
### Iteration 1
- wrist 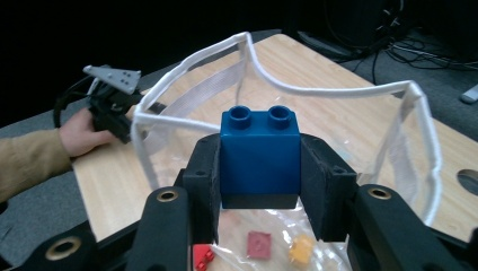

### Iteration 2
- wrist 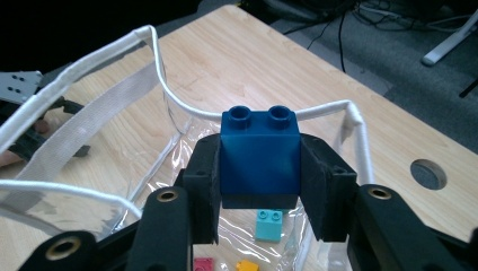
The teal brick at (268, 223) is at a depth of 29.9 centimetres.
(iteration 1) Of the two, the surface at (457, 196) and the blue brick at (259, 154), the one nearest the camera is the blue brick at (259, 154).
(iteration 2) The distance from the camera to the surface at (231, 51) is 51.0 centimetres.
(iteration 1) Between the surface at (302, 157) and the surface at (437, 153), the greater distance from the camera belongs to the surface at (437, 153).
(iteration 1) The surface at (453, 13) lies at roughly 151.8 centimetres from the camera.
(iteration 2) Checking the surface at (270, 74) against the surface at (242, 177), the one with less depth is the surface at (242, 177).
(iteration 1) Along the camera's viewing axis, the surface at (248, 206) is 11.2 centimetres out.
